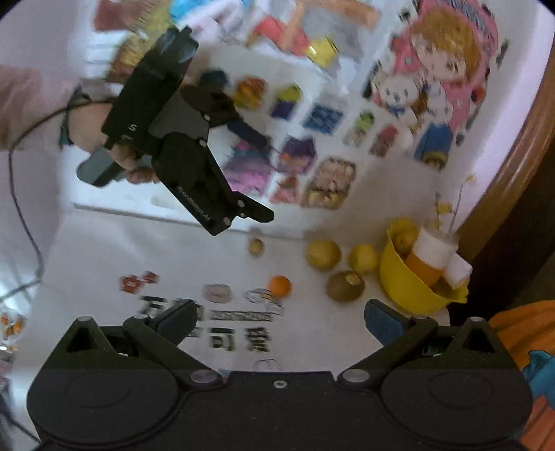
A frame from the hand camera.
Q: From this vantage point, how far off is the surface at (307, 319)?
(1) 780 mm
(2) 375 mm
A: (2)
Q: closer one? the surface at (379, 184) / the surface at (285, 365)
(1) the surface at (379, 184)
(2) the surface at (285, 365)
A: (2)
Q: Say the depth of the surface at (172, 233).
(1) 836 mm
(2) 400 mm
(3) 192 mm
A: (2)
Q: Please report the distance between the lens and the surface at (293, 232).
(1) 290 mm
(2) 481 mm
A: (2)
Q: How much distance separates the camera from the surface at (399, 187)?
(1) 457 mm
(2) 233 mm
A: (1)
